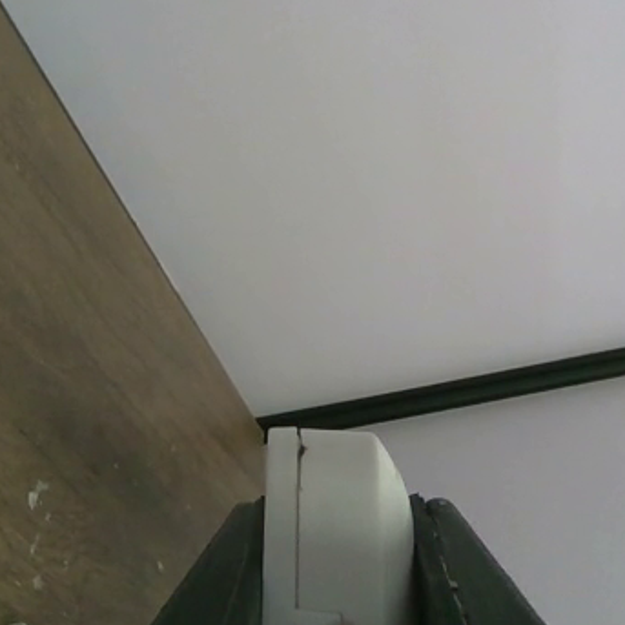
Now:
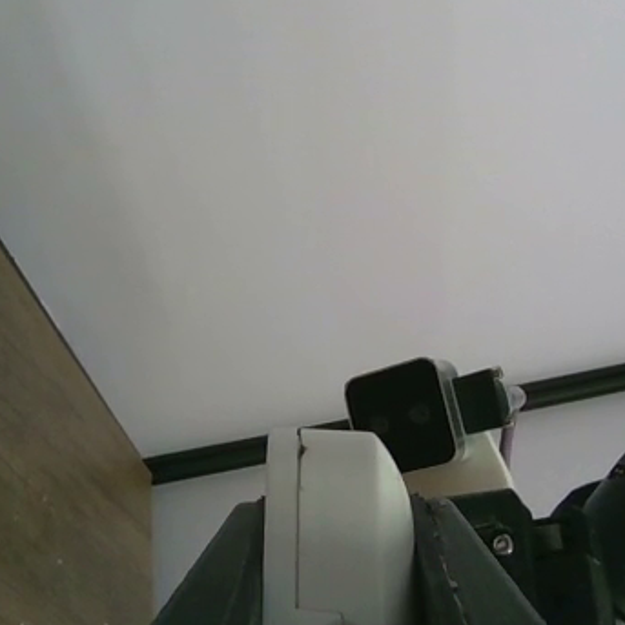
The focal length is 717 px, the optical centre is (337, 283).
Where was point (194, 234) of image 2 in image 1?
[305, 194]
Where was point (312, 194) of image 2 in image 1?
[421, 151]
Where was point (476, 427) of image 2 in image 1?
moved
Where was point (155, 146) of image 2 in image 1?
[268, 108]
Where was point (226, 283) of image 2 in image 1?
[336, 243]
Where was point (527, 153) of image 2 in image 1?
out of view
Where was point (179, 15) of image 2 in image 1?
out of view
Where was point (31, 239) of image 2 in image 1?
[152, 204]
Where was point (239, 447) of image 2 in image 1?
[347, 407]
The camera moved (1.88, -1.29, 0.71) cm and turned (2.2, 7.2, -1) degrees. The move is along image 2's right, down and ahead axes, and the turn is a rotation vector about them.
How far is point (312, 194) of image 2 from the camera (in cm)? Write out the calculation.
Match in image 1: (421, 151)
Lens distortion: small
Without the rotation = (421, 151) rotated by (-2.2, -7.2, 1) degrees = (332, 181)
Shift in x = 332 − 312 = 20 px
Pixels from centre = 332 − 337 = -5 px
Depth = (focal length × move right − pixels from centre × move ahead) / shift = (717 × 1.88 − (-5) × 0.71) / 20 = (1347.96 − (-3.55)) / 20 = 1351.51 / 20 = 67.6 cm
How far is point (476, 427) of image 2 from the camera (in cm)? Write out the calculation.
Match in image 1: it moved, so can't triangulate
Estimated depth ≈ 27.2 cm
